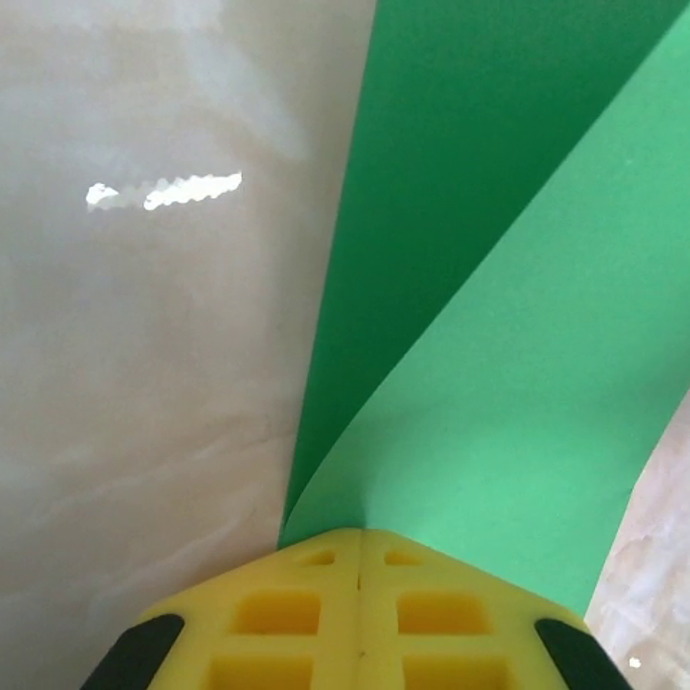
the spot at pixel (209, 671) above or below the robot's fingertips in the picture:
below
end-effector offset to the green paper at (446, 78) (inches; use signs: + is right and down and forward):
0.4, -2.8, 0.4
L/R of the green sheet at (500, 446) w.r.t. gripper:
right
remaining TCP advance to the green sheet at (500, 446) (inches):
0.6
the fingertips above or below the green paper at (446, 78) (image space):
below
